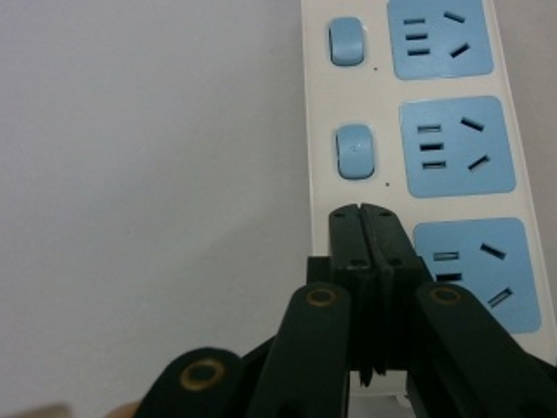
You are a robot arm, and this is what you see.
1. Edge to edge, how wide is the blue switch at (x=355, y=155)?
1.1 centimetres
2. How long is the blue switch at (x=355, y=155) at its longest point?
1.8 centimetres
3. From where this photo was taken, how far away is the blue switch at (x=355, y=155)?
12.5 centimetres
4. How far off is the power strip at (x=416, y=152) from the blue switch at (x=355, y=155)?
2.0 centimetres
